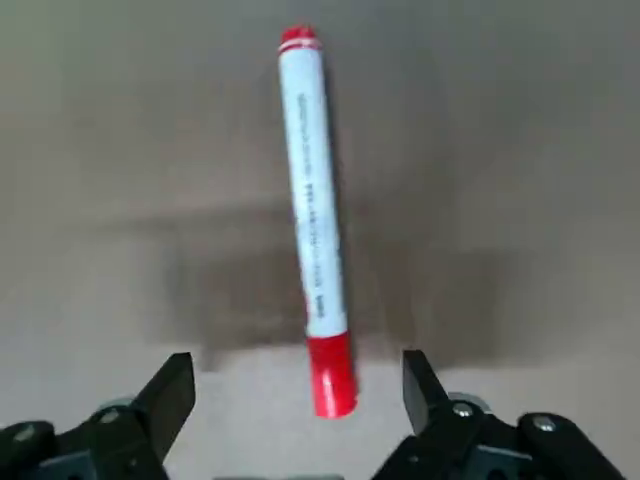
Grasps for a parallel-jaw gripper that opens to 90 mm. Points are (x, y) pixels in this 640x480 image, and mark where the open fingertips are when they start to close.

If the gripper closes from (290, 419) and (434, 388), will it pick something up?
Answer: No

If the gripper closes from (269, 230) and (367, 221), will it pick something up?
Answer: Yes

